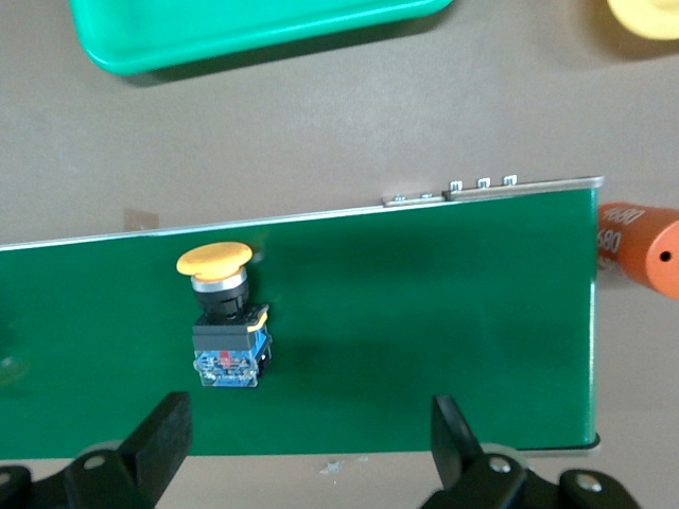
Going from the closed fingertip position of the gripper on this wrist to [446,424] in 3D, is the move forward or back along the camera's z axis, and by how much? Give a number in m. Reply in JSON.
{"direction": "back", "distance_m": 0.036}

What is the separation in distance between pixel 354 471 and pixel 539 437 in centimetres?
16.3

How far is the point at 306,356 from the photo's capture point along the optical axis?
245 mm

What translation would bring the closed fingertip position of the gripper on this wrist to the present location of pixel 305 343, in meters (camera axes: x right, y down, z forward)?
(-0.011, -0.008, 0.080)

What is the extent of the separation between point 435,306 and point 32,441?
0.29 m

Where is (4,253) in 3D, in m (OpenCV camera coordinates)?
(-0.213, -0.002, 0.257)

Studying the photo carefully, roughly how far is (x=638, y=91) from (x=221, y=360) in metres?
0.30

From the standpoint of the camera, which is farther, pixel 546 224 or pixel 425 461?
pixel 425 461

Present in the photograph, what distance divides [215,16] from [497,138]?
20.8 cm

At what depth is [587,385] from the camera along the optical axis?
0.763 ft

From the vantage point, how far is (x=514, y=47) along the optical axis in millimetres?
261

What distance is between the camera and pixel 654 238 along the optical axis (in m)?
0.21

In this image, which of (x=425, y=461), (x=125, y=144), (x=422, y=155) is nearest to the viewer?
(x=422, y=155)

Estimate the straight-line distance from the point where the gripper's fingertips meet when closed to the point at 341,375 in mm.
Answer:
83

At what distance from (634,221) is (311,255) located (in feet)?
0.60

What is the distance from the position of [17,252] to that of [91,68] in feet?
0.47

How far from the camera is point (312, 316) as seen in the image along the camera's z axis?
0.787ft

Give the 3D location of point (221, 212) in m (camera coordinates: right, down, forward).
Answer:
(-0.091, -0.033, 0.307)

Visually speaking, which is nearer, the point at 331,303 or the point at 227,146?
the point at 331,303

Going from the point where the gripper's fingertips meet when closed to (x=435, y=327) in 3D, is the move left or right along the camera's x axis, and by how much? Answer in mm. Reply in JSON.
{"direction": "right", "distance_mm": 64}

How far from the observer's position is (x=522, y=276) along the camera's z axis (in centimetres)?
22.2

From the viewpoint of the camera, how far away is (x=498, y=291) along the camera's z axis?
8.85 inches

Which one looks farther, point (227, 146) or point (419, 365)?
point (227, 146)

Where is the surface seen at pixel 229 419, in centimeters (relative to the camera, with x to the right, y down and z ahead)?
(-7.1, 10.4, 26.0)

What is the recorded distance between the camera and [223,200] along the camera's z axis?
30.5cm

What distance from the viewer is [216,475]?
1.176ft

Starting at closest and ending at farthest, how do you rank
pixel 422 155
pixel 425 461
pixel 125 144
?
pixel 422 155
pixel 125 144
pixel 425 461
